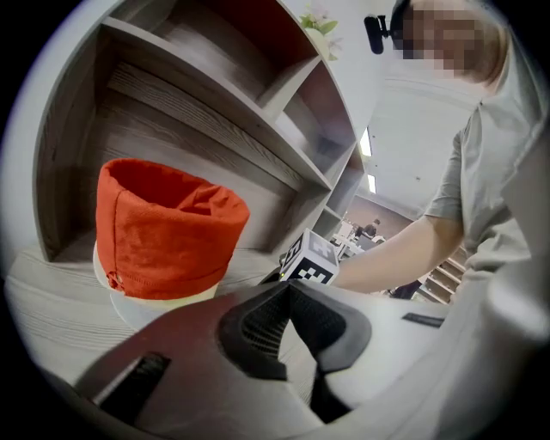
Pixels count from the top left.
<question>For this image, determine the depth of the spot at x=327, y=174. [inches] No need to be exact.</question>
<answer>About 17 inches.</answer>
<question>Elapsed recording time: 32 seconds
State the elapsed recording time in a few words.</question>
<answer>32 seconds</answer>
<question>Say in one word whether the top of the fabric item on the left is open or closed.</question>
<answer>Open</answer>
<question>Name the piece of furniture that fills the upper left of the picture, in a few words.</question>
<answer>a wooden shelf unit</answer>
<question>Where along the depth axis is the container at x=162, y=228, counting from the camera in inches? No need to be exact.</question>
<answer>About 3 inches.</answer>
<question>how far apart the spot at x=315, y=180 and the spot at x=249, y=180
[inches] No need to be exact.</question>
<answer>About 8 inches.</answer>
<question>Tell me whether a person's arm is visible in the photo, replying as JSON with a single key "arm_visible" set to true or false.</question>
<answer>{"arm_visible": true}</answer>
